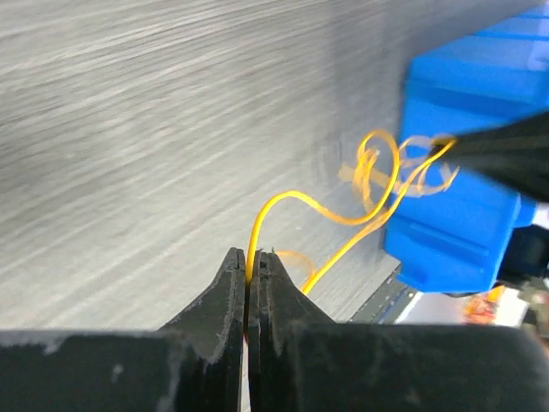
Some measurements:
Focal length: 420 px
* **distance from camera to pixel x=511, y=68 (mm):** 311
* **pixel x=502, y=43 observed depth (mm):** 395
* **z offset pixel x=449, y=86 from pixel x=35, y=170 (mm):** 190
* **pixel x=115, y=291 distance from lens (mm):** 201
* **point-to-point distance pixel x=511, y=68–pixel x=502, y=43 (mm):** 105
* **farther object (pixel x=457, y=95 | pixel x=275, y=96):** pixel x=457, y=95
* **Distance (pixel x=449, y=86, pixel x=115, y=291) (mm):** 293
